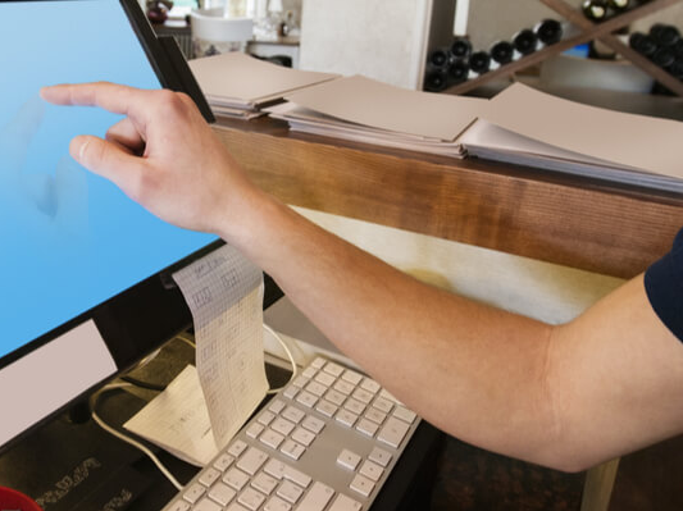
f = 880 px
<question>Where along the depth axis is the stack of paper at column 584, row 142, counting from the camera?</question>
<answer>approximately 76.2 centimetres</answer>
<question>The printed receipt at column 227, row 336 and the stack of paper at column 584, row 142: distance?</question>
<answer>approximately 35.9 centimetres</answer>
